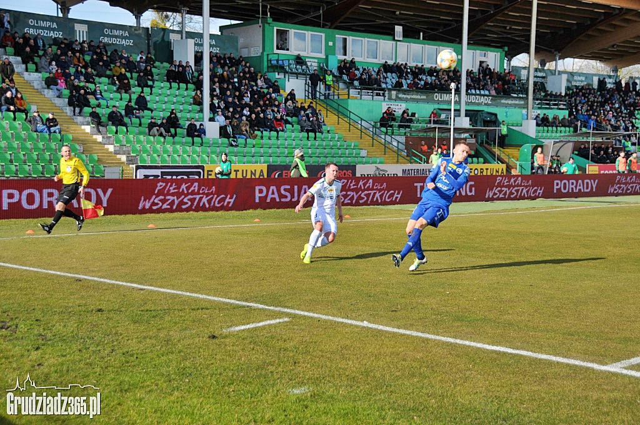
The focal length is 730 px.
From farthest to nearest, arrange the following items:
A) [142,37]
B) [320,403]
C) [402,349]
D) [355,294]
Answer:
1. [142,37]
2. [355,294]
3. [402,349]
4. [320,403]

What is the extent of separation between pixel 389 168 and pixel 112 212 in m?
16.7

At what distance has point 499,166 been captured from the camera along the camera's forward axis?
4084cm

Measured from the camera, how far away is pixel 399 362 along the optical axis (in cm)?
603

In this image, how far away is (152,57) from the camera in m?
36.9

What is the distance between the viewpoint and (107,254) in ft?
40.6

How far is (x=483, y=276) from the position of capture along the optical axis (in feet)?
34.7

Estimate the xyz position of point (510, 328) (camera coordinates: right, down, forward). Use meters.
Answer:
(1.90, 1.16, 7.27)

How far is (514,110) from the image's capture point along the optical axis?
50.9 meters

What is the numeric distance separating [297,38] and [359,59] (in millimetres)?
5060

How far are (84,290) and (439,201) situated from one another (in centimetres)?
516

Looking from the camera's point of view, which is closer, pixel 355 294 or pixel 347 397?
pixel 347 397

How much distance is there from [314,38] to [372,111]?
289 inches

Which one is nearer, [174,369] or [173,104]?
[174,369]

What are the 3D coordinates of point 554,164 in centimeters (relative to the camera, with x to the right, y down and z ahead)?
(1297, -268, 4038)

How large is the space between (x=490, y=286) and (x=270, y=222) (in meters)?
10.4

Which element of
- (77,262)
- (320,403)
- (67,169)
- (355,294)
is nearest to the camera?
(320,403)

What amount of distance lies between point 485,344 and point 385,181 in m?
20.0

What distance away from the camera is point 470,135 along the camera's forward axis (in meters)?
44.2

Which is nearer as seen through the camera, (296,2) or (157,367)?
(157,367)

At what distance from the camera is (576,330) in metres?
7.20

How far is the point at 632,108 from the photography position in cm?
5978

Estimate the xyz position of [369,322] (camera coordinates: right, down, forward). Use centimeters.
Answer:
(51, 113, 745)
